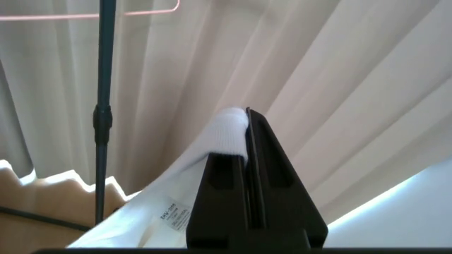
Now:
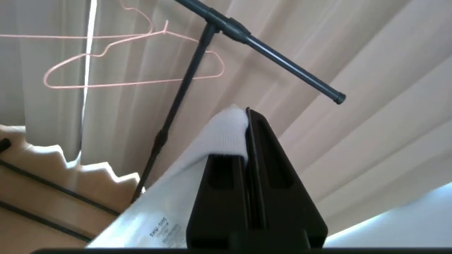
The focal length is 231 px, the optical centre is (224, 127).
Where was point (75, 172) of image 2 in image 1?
[33, 189]
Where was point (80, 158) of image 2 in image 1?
[35, 171]
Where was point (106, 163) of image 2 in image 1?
[73, 171]
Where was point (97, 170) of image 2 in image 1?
[62, 182]
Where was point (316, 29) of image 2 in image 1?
out of view
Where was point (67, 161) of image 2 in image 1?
[19, 177]
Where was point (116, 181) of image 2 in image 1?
[89, 191]
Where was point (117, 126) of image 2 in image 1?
[69, 121]
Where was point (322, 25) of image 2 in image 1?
out of view
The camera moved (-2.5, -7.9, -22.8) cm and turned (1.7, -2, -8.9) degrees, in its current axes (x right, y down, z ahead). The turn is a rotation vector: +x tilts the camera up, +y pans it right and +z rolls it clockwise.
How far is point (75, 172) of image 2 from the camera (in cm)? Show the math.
In image 1: (33, 189)
Lens distortion: small
Without the rotation = (33, 189) rotated by (-1.7, 2, 8.9) degrees = (37, 165)
Shift in x = 37 - 75 = -38 px
Pixels from centre = 37 - 224 = -187 px
Depth = (focal length · move right - pixels from centre · move ahead) / shift = (231 · (-2.5) - (-187) · (-22.8)) / (-38) = (-577.5 - 4263.6) / (-38) = -4841.1 / (-38) = 127.4 cm
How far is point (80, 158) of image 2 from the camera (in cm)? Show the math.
In image 1: (35, 171)
Lens distortion: small
Without the rotation = (35, 171) rotated by (-1.7, 2, 8.9) degrees = (42, 148)
Shift in x = 42 - 80 = -38 px
Pixels from centre = 42 - 224 = -182 px
Depth = (focal length · move right - pixels from centre · move ahead) / shift = (231 · (-2.5) - (-182) · (-22.8)) / (-38) = (-577.5 - 4149.6) / (-38) = -4727.1 / (-38) = 124.4 cm
